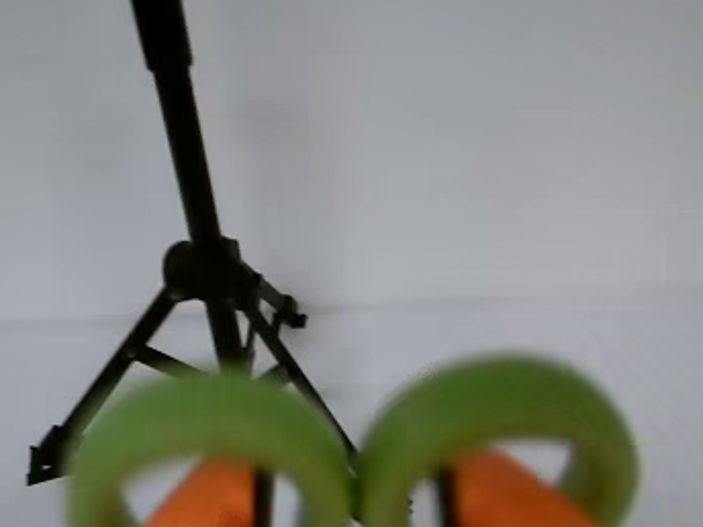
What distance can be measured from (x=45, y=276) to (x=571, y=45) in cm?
34.1

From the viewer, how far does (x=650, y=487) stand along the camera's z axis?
31.2 cm

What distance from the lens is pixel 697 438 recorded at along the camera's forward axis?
33.6 centimetres

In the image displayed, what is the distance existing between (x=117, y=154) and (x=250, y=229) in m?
0.088

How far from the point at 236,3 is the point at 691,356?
31.1 cm

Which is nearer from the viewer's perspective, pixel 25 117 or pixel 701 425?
pixel 701 425

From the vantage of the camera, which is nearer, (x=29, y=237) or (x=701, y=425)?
(x=701, y=425)

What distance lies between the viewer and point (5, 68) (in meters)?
0.385

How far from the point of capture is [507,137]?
1.321ft

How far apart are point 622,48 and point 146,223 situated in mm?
288

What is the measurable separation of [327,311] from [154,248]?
117 millimetres

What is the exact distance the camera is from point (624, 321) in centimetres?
42.1

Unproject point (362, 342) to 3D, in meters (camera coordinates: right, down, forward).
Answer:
(0.007, 0.049, 0.427)

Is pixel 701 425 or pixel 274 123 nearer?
pixel 701 425

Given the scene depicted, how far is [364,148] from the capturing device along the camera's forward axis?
40.4 cm

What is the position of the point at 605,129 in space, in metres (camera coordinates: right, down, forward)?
(0.143, -0.075, 0.402)

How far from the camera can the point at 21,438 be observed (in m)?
0.363

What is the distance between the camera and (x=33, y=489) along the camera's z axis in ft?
1.079

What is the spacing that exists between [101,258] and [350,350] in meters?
0.167

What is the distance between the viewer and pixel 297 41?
1.243ft

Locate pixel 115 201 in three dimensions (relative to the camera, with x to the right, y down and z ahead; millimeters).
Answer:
(-142, -38, 418)
